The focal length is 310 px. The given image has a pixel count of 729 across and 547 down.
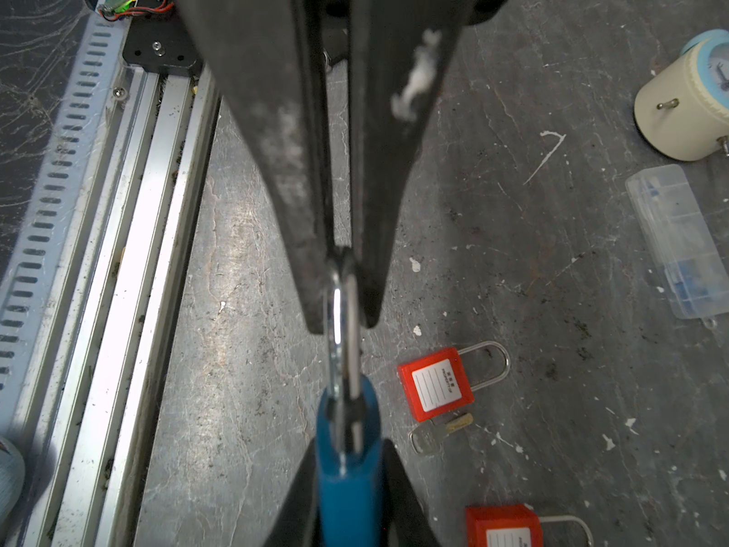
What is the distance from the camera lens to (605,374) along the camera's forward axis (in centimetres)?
26.3

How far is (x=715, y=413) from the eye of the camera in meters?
0.265

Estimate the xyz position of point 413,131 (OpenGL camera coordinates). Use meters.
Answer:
(0.008, 0.021, -0.049)

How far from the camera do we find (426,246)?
0.894ft

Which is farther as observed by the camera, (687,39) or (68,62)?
(687,39)

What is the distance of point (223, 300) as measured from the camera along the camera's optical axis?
249 millimetres

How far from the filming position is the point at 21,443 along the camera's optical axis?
21.3cm

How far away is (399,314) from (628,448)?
0.203 metres

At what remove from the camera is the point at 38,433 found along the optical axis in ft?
0.707

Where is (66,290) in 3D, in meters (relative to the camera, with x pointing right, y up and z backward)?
(-0.241, -0.012, -0.238)

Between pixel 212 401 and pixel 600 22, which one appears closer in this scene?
pixel 212 401

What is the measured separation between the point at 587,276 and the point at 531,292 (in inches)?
2.15

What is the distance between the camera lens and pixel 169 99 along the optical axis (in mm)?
281

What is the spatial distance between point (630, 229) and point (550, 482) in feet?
0.717

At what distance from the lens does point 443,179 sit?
287mm

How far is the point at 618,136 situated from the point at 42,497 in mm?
560

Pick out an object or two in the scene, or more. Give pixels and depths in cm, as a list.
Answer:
- key [429, 440]: 24.1 cm

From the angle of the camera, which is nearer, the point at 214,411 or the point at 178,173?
the point at 214,411
